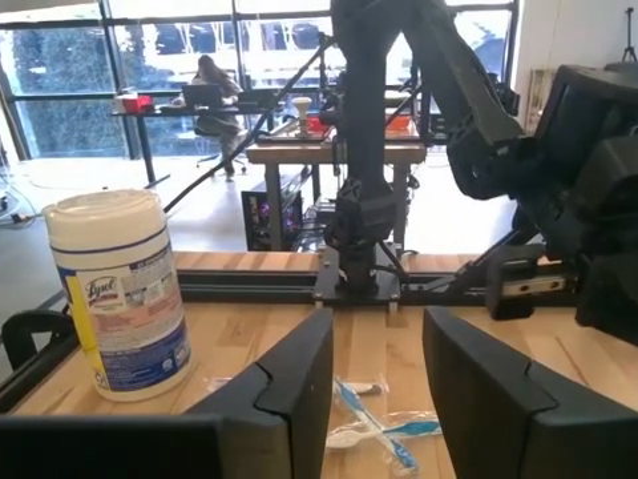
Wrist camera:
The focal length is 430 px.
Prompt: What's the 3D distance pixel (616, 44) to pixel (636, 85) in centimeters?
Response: 443.9 cm.

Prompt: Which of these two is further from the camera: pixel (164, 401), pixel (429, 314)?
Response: Pixel (164, 401).

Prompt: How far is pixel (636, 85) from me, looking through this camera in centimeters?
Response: 28.8 cm.

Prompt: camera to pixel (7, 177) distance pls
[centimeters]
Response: 440.6 cm.

